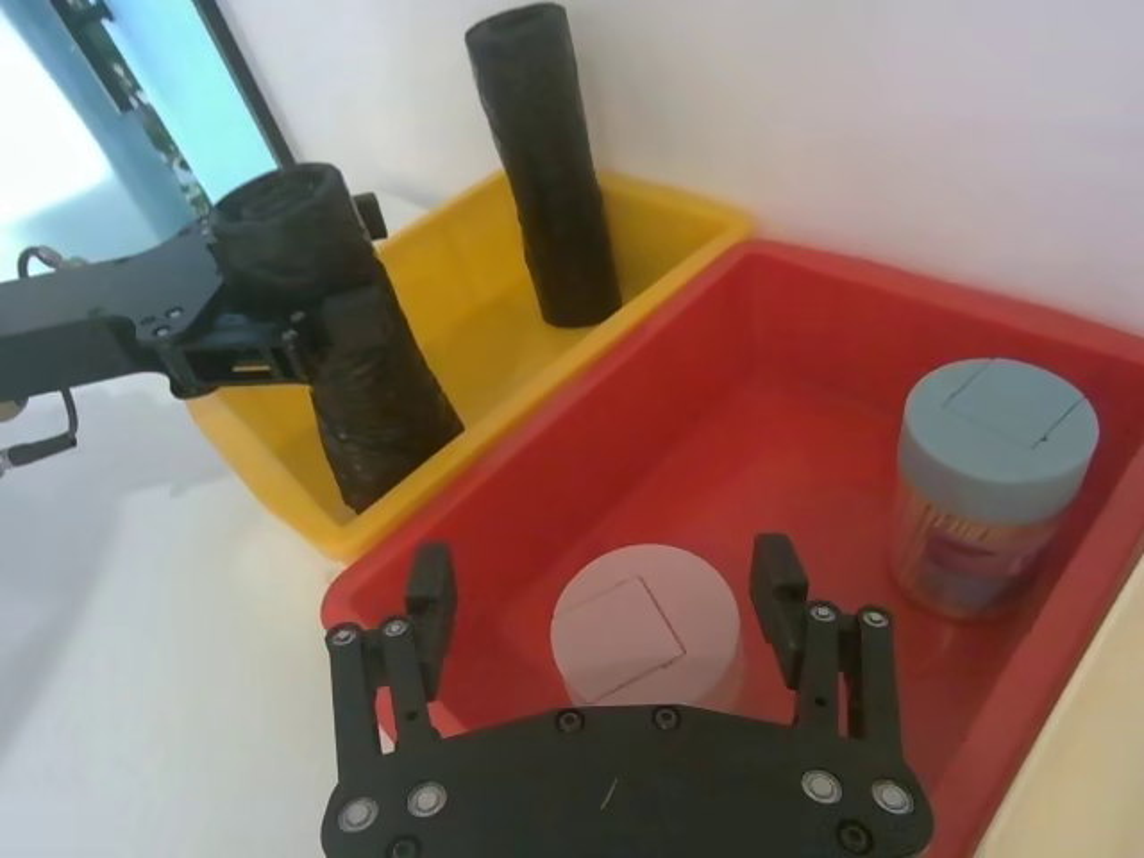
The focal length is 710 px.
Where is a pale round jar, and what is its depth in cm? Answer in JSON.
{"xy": [644, 626], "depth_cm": 17.8}
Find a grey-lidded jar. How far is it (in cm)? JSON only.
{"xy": [987, 465], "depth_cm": 18.9}
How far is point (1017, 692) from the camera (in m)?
0.16
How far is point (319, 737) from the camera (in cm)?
26.8
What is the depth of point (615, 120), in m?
0.36
